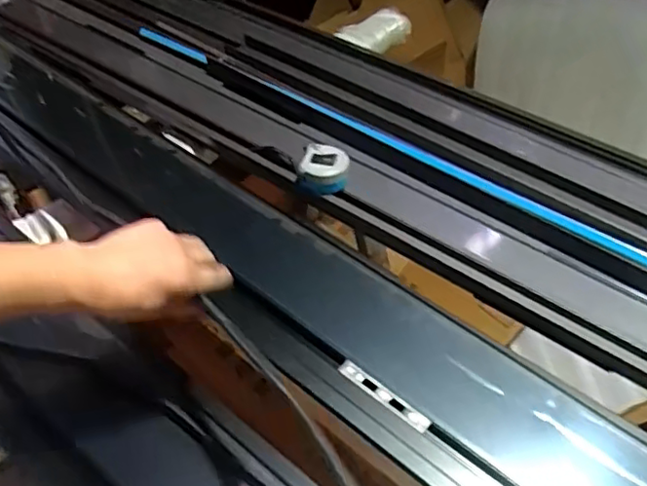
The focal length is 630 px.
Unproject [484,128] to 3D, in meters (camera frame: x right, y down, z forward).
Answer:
(0.264, -0.188, 1.018)

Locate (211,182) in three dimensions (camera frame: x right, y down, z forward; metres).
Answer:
(-0.155, -0.084, 0.886)

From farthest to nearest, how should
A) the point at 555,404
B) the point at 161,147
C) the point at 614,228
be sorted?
the point at 161,147, the point at 614,228, the point at 555,404

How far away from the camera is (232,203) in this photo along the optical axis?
86.5 cm

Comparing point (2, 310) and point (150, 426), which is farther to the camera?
point (150, 426)

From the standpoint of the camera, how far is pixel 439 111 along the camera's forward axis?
105.5 centimetres

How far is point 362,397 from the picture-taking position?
0.66 metres

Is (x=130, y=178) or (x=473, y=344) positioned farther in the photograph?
(x=130, y=178)

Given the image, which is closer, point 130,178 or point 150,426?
point 150,426

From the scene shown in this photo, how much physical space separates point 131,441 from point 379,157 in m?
0.50

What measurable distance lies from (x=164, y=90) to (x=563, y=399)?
0.78 metres

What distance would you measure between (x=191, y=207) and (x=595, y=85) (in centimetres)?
118.2

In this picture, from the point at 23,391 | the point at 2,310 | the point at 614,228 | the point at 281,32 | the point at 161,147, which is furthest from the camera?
the point at 281,32

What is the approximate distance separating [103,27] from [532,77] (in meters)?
1.06

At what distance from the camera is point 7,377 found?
2.395 feet

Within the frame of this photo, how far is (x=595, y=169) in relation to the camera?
0.92 meters

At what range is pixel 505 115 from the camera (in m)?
1.05

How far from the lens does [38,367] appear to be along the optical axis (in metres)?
0.76

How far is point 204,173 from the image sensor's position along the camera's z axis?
0.89 m

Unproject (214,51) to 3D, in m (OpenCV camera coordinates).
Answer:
(-0.189, -0.335, 1.108)

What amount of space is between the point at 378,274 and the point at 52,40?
0.79m

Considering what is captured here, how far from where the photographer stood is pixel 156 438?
26.91 inches

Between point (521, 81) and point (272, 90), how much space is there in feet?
2.85
